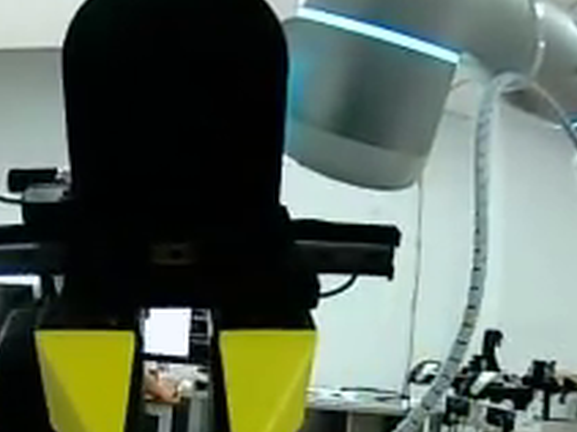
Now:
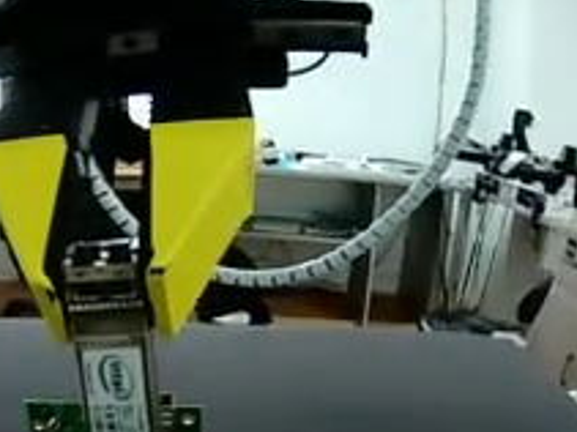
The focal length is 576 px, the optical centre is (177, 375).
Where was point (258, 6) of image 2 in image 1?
[296, 227]
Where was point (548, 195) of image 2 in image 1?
[517, 411]
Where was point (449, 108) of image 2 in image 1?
[433, 331]
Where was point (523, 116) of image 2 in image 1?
[493, 335]
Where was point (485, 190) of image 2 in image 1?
[455, 413]
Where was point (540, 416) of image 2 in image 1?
out of view
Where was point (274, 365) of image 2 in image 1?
out of view
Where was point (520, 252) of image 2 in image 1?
out of view
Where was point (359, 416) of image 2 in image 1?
out of view
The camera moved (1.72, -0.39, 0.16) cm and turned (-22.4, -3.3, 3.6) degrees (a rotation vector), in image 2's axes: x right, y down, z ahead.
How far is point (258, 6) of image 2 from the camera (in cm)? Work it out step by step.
Match in image 1: (296, 227)
Lens distortion: too large to triangulate
Estimated depth ≈ 15.3 cm
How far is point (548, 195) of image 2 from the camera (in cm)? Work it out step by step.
Match in image 1: (517, 411)
Lens distortion: too large to triangulate
Estimated depth ≈ 171.2 cm
